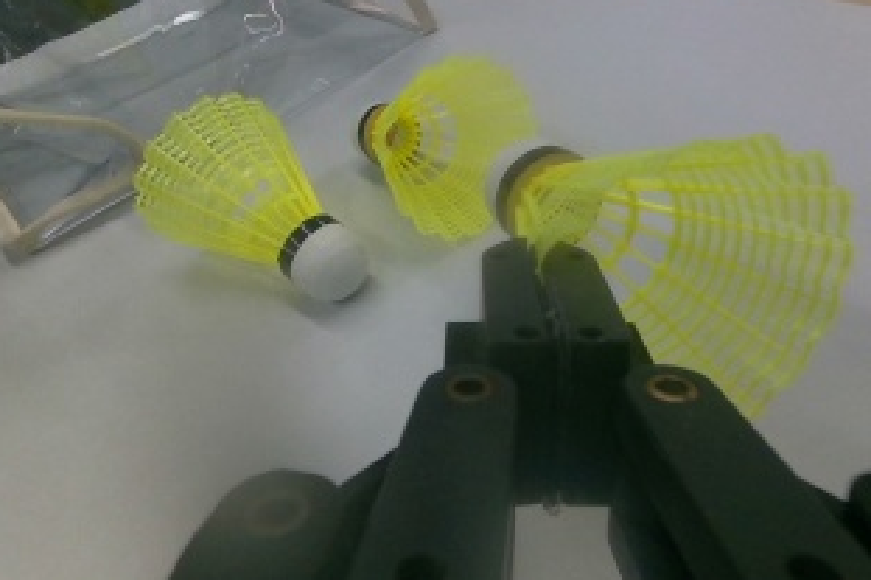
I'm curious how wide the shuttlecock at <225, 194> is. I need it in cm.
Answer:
6.7 cm
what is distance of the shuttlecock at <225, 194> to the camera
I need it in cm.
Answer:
20.7 cm
